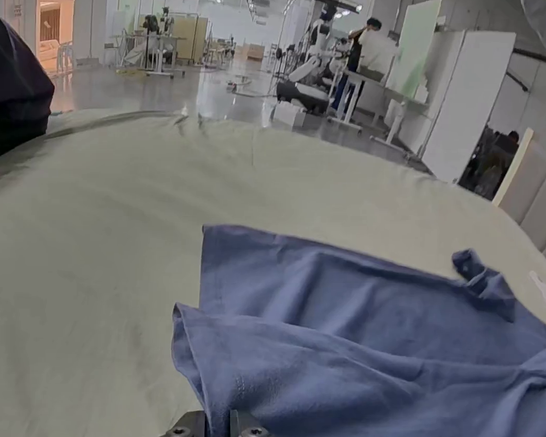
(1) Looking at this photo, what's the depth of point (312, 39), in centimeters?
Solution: 360.3
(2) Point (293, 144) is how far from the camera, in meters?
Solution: 0.823
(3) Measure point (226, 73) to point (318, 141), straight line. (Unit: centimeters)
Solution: 549.6
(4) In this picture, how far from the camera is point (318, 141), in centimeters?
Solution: 92.3
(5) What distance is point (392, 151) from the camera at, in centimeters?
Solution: 355.6
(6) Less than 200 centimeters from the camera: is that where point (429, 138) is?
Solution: No.
